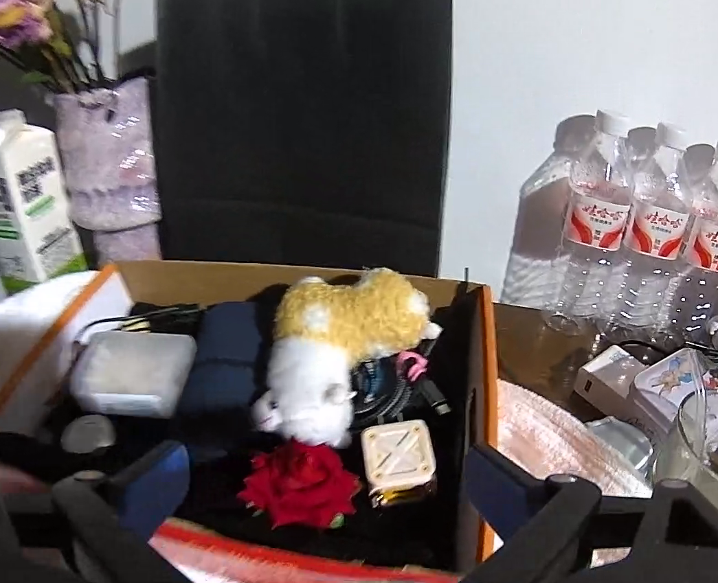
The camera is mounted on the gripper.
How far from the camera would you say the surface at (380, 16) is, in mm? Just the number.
328
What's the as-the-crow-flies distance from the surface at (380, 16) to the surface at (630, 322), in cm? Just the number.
40
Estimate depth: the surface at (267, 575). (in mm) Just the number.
215
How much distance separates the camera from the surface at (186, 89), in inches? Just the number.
15
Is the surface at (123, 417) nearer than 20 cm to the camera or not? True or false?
false
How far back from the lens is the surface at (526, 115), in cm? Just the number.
44
